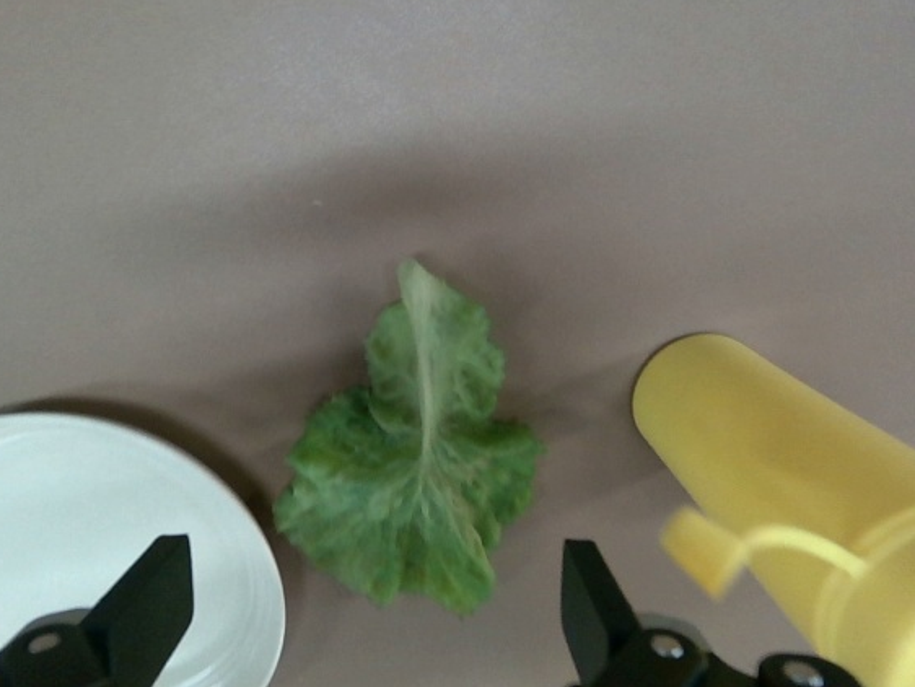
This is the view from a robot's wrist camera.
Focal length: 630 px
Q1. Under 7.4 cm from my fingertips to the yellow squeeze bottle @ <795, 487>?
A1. No

